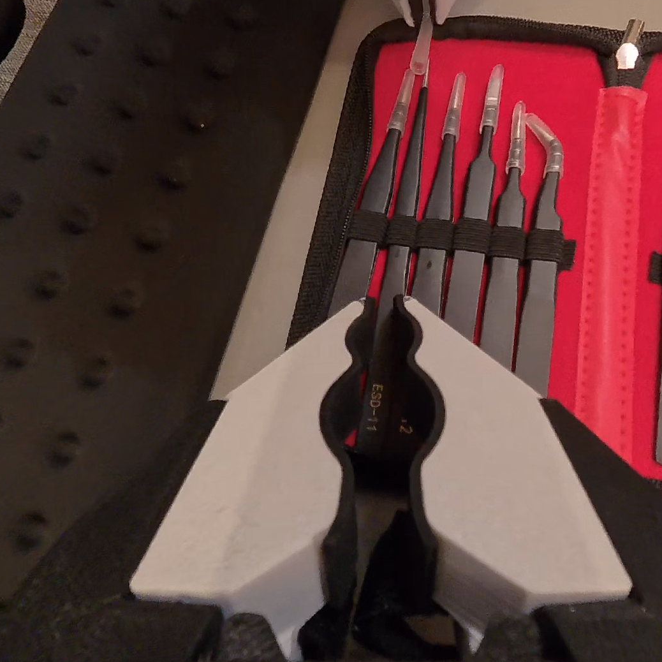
### Would you say the spot at pixel column 489, row 312 sits under 30 cm away from the camera?
Yes

### How much distance separates the camera from the case @ column 597, row 275? I need it in cm.
14.8

### camera to the cap @ column 419, row 47 distance pls
I need it in cm.
18.4

